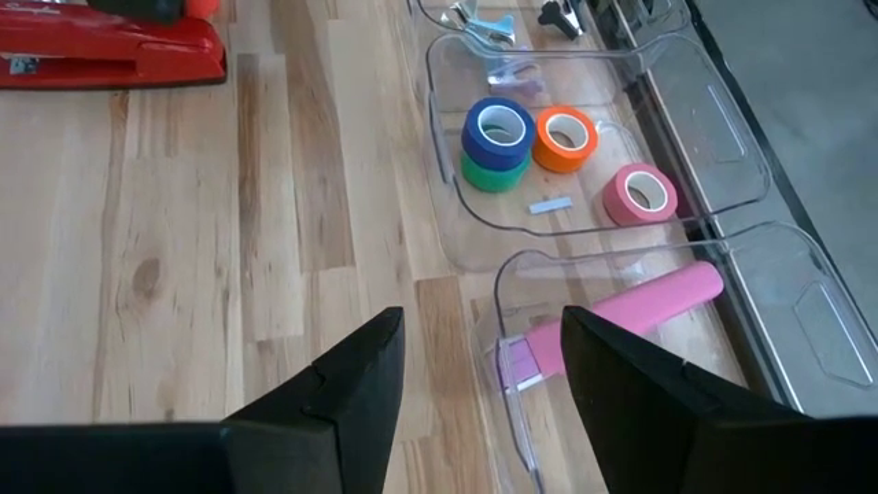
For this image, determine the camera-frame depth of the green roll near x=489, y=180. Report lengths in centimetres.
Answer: roughly 40.0 centimeters
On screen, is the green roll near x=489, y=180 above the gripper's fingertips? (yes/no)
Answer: yes
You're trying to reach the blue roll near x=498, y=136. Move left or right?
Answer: right
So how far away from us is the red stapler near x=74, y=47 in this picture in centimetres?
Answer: roughly 35.2 centimeters
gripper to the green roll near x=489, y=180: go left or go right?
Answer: right
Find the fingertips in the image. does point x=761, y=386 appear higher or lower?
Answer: lower
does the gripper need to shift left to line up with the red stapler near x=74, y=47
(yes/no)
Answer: yes
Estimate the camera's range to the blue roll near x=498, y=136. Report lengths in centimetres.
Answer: roughly 39.5 centimeters
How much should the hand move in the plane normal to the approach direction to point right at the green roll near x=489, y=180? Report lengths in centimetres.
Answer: 2.8 centimeters to the right, then 2.9 centimeters down
